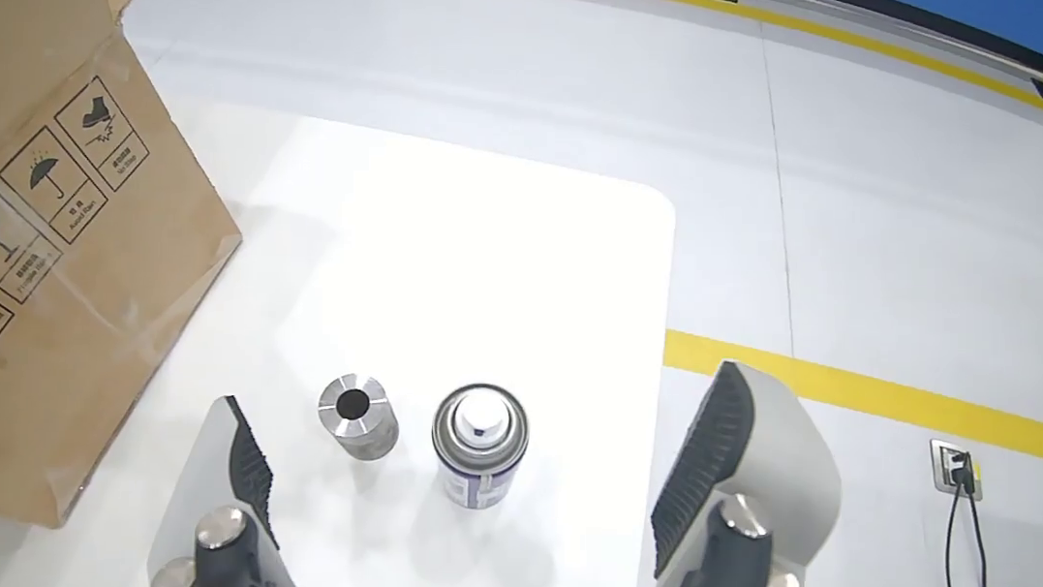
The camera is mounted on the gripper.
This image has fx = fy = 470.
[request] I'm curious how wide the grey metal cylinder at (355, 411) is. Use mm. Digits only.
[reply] 35
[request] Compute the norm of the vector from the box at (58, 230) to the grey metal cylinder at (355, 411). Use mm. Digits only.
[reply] 176
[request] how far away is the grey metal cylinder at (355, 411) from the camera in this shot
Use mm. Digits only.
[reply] 261
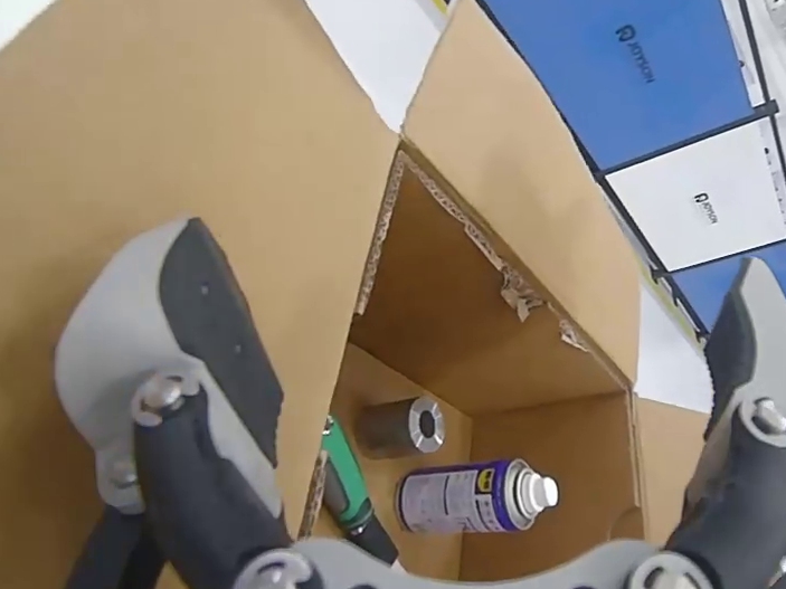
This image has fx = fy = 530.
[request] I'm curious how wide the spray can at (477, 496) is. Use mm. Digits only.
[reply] 43
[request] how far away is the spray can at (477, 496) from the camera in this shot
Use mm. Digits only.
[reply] 348
